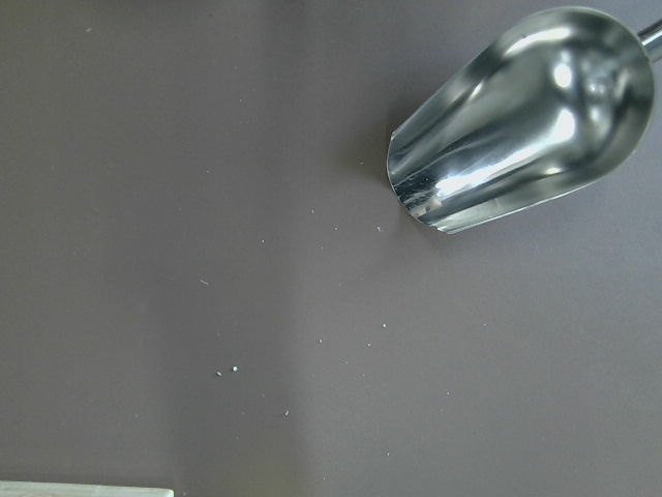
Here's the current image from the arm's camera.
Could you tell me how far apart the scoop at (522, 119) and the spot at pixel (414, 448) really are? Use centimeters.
~21.9 centimeters
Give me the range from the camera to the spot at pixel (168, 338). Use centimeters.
About 31.6 centimeters from the camera.
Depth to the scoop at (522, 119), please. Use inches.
About 11.0 inches from the camera.
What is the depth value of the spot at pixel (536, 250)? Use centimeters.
30.7 centimeters from the camera.
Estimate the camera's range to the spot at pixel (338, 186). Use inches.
The spot at pixel (338, 186) sits about 12.0 inches away.
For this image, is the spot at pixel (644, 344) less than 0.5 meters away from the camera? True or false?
true
